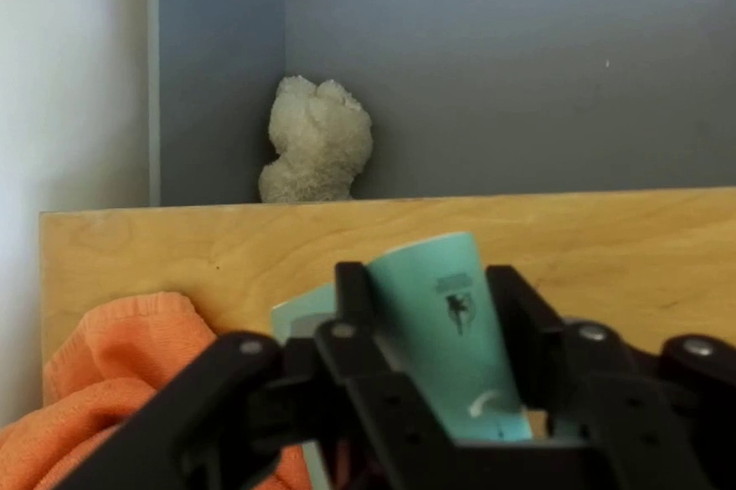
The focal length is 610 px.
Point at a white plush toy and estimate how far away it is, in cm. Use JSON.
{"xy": [321, 123], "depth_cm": 48.7}
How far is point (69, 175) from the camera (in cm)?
51.2
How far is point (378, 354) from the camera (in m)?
0.12
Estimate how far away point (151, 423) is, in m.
0.10
